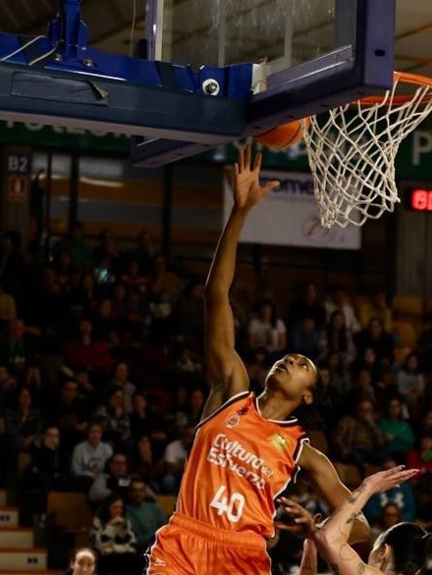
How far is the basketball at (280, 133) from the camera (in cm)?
658.6
